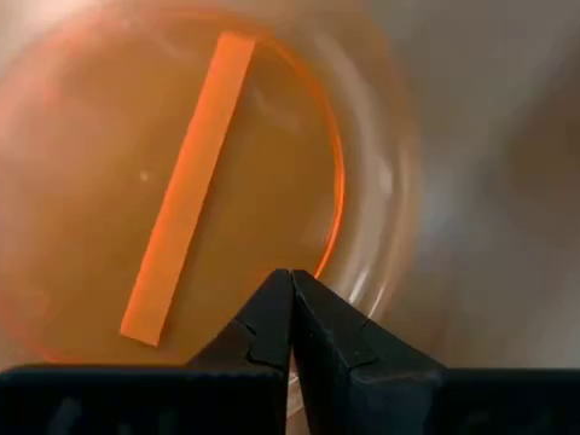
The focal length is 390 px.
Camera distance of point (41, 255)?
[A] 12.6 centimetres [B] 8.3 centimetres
A
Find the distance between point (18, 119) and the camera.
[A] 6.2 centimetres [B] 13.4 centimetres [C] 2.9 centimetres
B
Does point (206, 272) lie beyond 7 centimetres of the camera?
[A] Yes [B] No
A
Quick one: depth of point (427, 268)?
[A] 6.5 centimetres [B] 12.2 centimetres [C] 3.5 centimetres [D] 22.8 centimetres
B
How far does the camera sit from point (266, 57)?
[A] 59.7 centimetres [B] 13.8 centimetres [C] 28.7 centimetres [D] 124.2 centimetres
B
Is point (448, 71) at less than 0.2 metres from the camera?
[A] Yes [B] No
A
